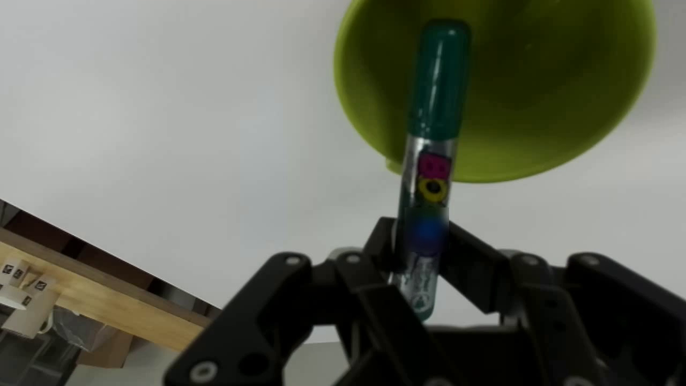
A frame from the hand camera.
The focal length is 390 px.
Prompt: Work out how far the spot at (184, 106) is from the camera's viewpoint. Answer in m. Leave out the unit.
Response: 0.300

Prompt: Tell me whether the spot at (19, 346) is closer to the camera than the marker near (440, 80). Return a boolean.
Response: false

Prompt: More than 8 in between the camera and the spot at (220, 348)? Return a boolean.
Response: false

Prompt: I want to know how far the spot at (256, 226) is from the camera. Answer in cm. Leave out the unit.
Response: 42.5

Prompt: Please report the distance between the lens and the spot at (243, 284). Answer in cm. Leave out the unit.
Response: 57.6

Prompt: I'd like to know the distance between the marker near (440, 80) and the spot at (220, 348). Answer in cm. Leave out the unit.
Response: 9.8

